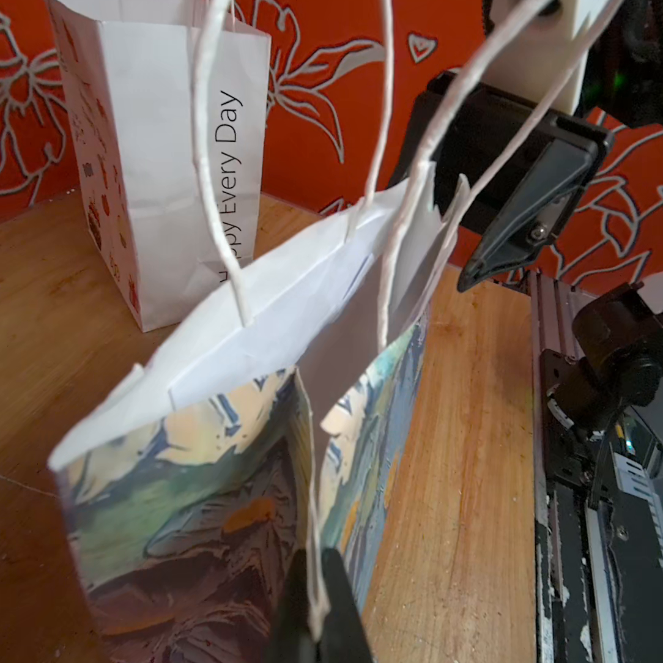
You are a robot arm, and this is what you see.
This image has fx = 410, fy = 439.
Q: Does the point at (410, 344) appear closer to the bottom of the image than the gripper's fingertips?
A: no
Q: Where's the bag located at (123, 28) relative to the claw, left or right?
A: left
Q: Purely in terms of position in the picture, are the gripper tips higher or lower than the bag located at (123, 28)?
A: lower
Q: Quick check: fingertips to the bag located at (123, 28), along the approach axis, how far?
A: 11.5 in
